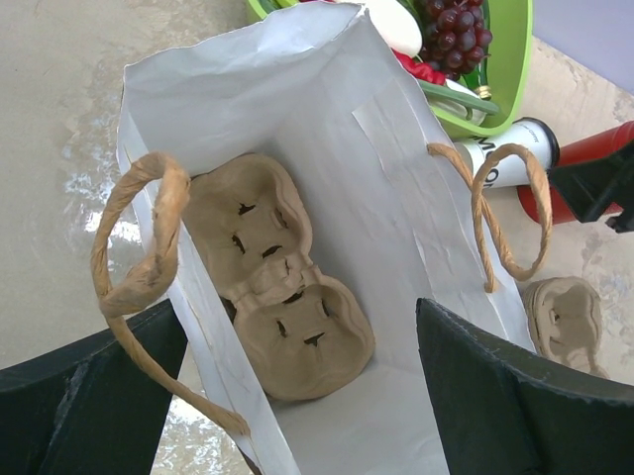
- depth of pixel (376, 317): 12 in
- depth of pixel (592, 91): 26 in
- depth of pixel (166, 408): 5 in
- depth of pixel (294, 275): 12 in
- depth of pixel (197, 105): 8 in
